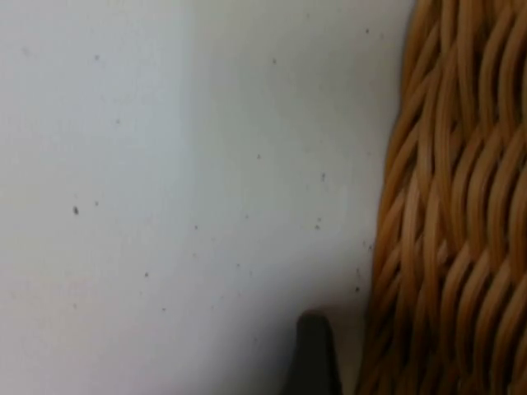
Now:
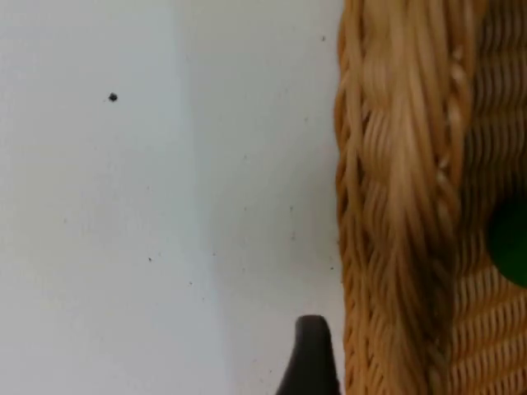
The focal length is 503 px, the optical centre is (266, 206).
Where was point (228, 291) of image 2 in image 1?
[200, 305]
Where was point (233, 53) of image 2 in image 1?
out of view
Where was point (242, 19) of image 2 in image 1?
out of view
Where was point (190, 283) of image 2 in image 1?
[137, 278]
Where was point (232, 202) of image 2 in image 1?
[237, 141]
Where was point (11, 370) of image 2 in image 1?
out of view
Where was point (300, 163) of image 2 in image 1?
[351, 102]
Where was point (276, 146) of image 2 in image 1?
[322, 59]
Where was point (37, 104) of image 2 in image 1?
out of view
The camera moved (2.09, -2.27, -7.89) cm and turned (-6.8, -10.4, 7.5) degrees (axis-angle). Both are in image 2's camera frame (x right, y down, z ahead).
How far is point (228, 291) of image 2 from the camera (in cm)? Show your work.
Same point in image 1: (200, 305)
Lens distortion: small
Without the rotation = (200, 305) rotated by (6.8, 10.4, -7.5) degrees = (301, 245)
Parallax in x = 301 - 228 = 73 px
Pixels from centre = 301 - 266 = 35 px
Depth = (focal length * move right - pixels from centre * move ahead) / parallax = (503 * 2.09 - 35 * (-7.89)) / 73 = (1051.27 - (-276.15)) / 73 = 1327.42 / 73 = 18.2 cm
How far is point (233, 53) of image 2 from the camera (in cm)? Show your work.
Same point in image 1: out of view, so can't triangulate
Estimated depth: about 15.8 cm
